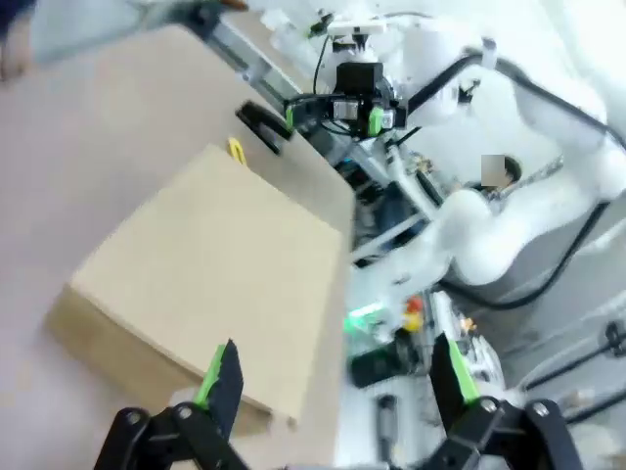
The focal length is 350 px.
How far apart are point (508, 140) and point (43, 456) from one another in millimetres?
3744

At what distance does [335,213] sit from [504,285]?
9.572 ft

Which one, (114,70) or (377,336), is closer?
(114,70)

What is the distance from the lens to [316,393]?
428 millimetres

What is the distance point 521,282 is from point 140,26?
3.32 m

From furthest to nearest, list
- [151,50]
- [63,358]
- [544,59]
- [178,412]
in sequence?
[544,59]
[151,50]
[63,358]
[178,412]

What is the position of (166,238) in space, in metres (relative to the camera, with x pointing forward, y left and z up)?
(0.260, 0.114, 0.002)

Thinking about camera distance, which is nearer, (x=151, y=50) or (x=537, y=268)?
(x=151, y=50)

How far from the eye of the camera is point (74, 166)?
0.31 m

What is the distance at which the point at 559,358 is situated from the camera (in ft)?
6.87

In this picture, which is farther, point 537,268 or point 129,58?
point 537,268

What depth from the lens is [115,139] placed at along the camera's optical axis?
37.6 centimetres

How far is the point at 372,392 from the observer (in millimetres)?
741

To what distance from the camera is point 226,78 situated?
67.7 centimetres

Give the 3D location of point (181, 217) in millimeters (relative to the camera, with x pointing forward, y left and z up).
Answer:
(284, 111, 19)

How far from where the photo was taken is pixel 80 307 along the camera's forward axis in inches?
10.00

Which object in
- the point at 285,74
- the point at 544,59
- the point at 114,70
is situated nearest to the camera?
the point at 114,70

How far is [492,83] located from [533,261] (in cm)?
168.3

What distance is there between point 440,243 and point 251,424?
558mm

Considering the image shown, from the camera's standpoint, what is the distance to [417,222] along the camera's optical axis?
187.5 centimetres

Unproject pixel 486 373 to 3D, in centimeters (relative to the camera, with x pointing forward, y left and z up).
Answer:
(109.7, -61.6, -47.2)

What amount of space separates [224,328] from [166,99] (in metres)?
0.41

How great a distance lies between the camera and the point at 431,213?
1751mm
